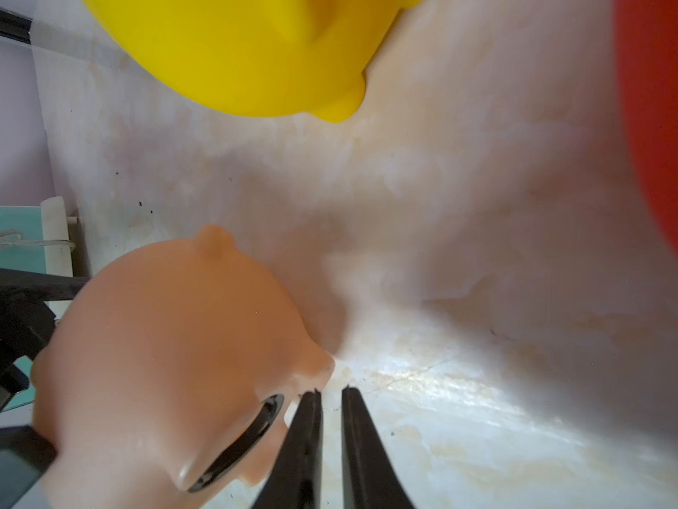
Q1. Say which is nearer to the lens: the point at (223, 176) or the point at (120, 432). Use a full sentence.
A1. Of the point at (223, 176) and the point at (120, 432), the camera is closer to the point at (120, 432).

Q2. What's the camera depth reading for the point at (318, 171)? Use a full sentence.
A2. The point at (318, 171) has a depth from the camera of 0.143 meters.

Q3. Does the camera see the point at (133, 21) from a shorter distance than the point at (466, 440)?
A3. yes

